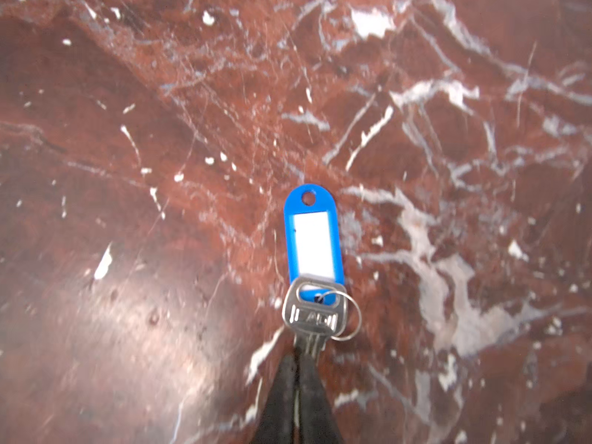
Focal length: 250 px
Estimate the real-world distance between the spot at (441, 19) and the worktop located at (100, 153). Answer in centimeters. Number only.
17.0
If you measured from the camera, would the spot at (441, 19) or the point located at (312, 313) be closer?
point located at (312, 313)
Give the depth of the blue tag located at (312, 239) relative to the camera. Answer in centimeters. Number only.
10.4
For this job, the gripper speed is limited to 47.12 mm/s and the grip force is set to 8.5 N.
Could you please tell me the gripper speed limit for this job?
The gripper speed limit is 47.12 mm/s.
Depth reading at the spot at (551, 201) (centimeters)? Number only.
11.5
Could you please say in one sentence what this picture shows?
A dark gripper reaches in from the bottom edge towards a silver key with a blue tag, on a reddish-brown marbled surface.
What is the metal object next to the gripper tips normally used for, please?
Opening a lock
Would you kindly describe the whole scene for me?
The view looks down on a glossy reddish-brown surface with white and grey veins, with a bright reflection towards the lower left. Near the middle lies a blue tag with a blank white label, joined by a thin metal ring to a silver key. The dark tips of a gripper come in from the bottom, right by the key.
